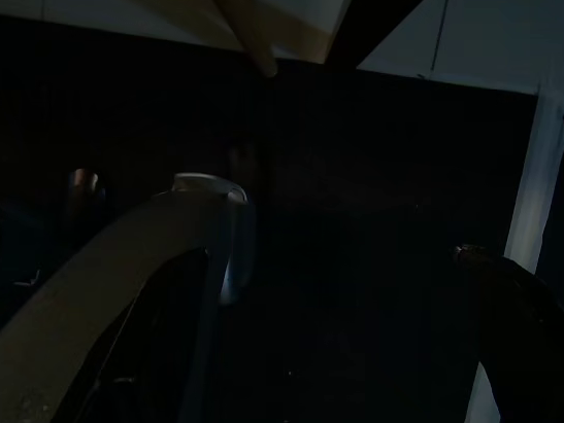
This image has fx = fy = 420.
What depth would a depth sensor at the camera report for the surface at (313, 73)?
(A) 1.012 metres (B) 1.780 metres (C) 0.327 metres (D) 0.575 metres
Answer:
D
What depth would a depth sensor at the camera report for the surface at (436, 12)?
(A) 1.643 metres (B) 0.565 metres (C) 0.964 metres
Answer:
B
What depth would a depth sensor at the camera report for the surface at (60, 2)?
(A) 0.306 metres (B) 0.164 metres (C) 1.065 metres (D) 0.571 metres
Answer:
D
